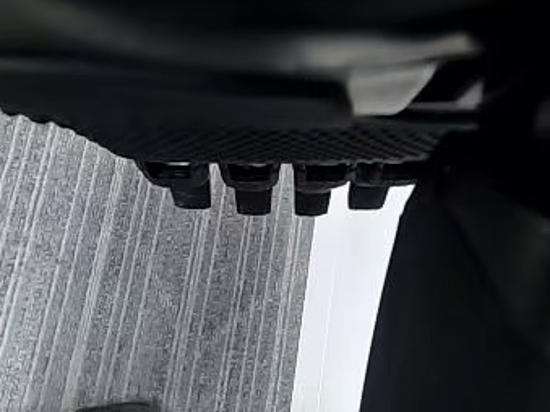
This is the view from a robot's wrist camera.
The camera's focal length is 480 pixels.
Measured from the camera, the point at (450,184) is 5.6 cm away.
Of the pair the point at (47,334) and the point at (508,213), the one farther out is the point at (47,334).
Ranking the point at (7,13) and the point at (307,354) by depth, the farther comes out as the point at (307,354).
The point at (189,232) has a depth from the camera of 64.7 cm.
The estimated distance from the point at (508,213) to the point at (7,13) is 5.5 cm.
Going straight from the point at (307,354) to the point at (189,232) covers 22.5 cm.
